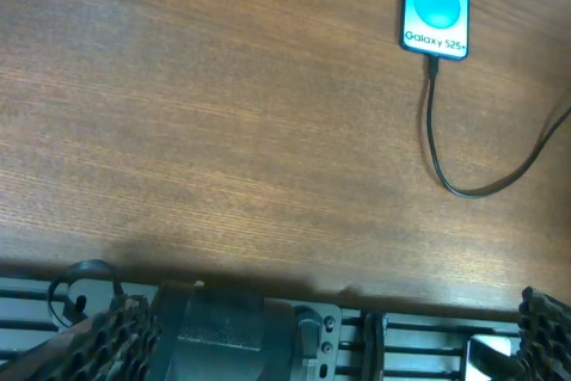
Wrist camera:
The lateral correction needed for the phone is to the right.
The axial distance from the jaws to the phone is 14.1in.
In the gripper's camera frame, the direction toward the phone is up.
